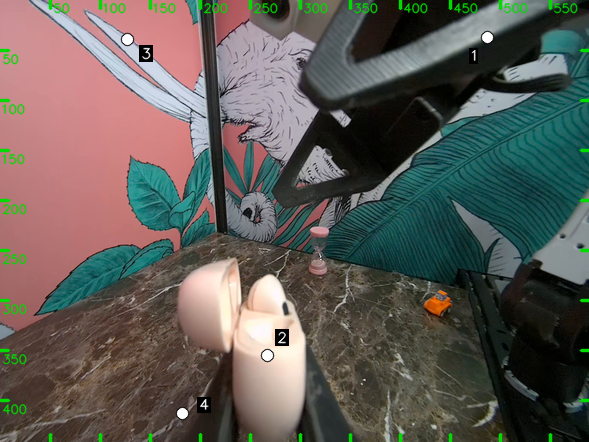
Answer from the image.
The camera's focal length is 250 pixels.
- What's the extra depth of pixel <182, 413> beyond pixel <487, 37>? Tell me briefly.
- Just about 22.2 centimeters.
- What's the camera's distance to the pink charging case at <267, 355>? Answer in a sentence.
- It's 6.4 centimeters away.
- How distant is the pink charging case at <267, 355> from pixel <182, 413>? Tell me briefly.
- Close to 33.1 centimeters.
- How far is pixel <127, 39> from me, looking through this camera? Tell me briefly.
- Roughly 54.7 centimeters.
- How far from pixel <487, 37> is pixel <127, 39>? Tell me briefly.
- Just about 75.0 centimeters.
